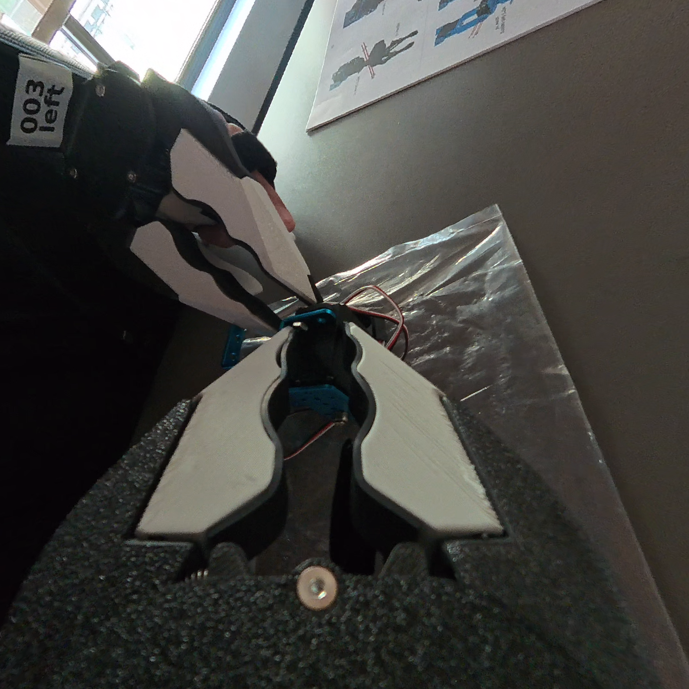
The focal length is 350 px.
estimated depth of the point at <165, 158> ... 17 cm.
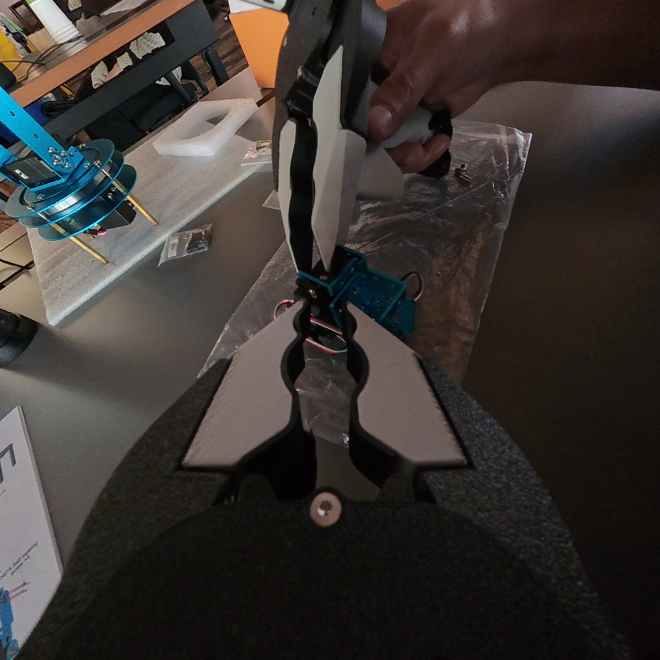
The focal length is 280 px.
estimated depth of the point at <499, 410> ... 15 cm.
